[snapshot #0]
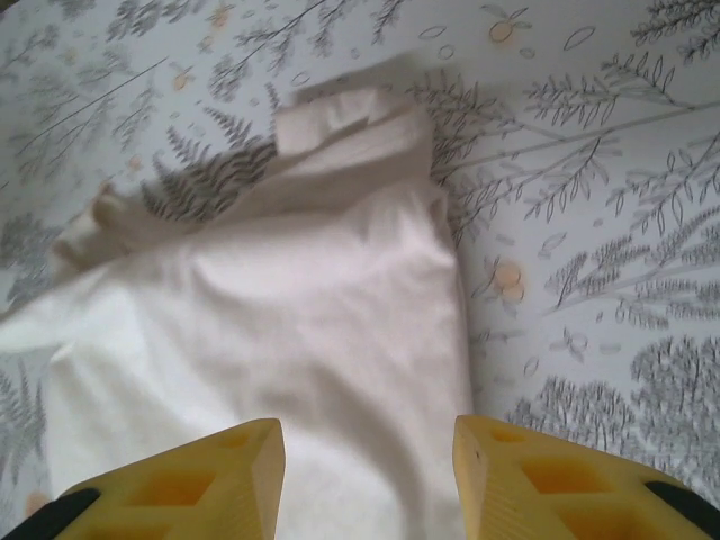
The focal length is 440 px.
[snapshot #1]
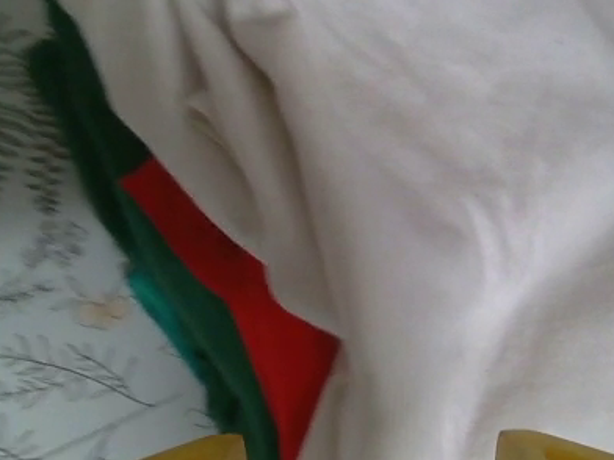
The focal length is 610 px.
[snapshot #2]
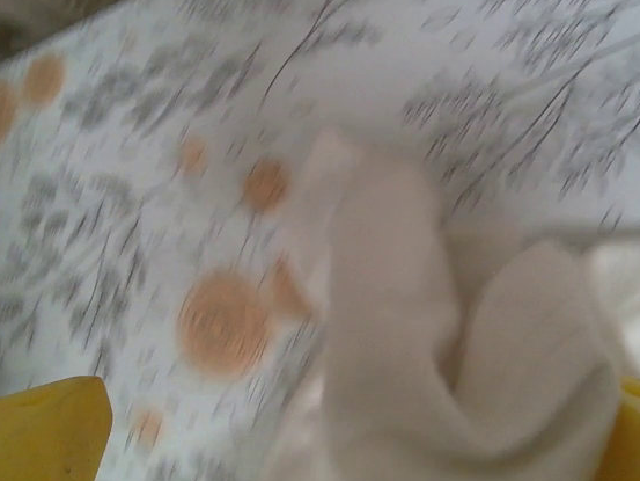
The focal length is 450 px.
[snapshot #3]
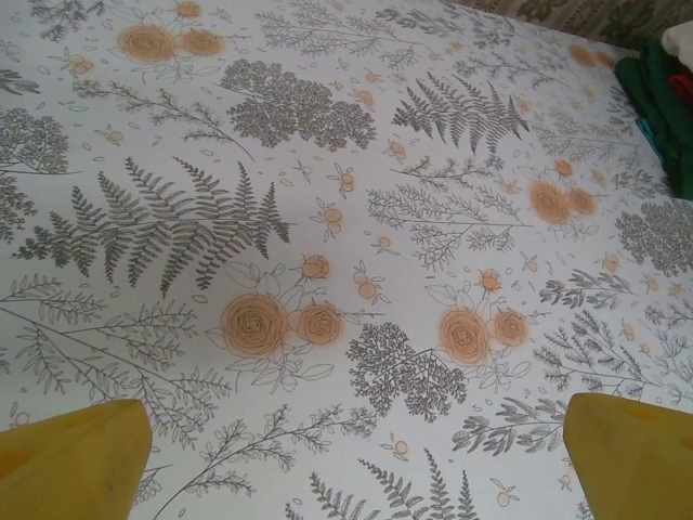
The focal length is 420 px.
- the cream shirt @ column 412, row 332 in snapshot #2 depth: 12.6 centimeters.
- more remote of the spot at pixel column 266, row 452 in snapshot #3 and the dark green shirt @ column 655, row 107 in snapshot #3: The dark green shirt @ column 655, row 107 in snapshot #3.
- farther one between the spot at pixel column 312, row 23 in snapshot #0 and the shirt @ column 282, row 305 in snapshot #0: The spot at pixel column 312, row 23 in snapshot #0.
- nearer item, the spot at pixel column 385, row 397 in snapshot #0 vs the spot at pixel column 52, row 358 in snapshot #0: The spot at pixel column 385, row 397 in snapshot #0.
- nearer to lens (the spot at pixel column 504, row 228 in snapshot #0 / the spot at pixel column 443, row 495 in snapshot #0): The spot at pixel column 443, row 495 in snapshot #0.
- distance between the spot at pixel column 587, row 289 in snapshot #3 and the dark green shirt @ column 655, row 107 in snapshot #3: 29.7 centimeters.
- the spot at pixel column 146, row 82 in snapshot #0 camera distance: 26.1 centimeters.
